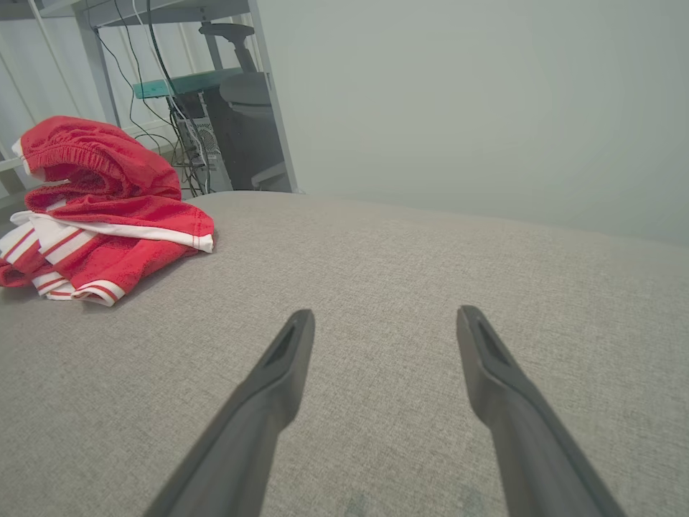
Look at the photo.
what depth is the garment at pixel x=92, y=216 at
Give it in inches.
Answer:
14.0 inches.
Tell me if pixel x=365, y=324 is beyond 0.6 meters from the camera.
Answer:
No.
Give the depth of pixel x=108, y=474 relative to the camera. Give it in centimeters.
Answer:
19.0 centimeters.
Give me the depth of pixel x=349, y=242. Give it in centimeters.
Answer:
35.9 centimeters.
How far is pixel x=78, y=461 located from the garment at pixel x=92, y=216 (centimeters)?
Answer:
23.6 centimeters.
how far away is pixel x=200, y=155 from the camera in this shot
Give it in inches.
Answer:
48.4 inches.
